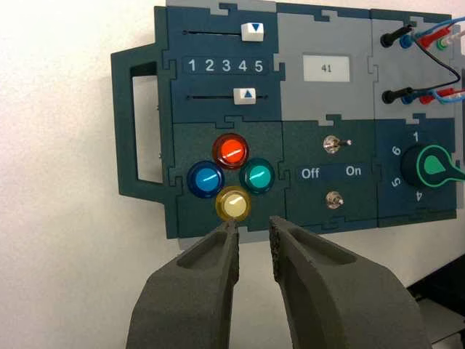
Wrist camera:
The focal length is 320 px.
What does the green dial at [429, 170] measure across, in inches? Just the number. 2.1
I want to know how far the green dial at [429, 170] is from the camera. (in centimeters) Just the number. 31.2
